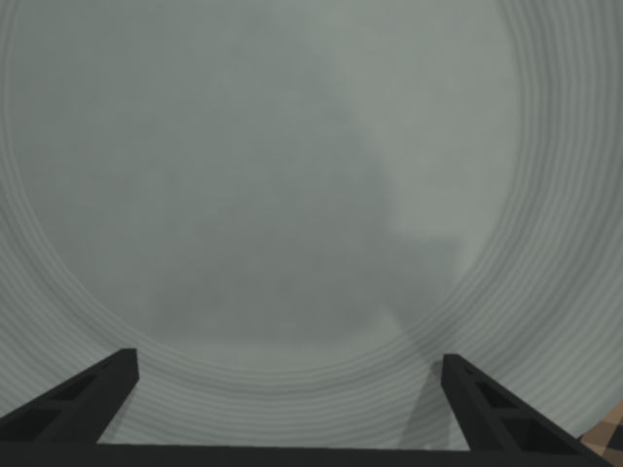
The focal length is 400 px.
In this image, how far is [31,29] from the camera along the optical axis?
10.4cm

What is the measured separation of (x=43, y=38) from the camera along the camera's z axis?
0.342 feet

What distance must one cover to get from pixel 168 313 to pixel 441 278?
8.2 cm

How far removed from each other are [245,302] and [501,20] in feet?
0.331

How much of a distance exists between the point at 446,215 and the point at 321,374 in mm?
61

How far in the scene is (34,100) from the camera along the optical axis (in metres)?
0.108

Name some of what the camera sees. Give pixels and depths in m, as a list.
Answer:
- plate (312, 212): 0.113 m

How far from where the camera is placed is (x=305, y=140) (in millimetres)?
108

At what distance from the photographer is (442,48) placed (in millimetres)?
101

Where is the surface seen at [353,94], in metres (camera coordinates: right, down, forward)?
(0.011, -0.036, 0.104)

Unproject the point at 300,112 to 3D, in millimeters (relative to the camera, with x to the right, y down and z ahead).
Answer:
(-3, -32, 106)

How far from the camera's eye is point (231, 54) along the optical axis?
103 millimetres

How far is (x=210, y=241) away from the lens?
0.116m

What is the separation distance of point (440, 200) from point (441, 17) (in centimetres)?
4.6

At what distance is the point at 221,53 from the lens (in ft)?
0.338
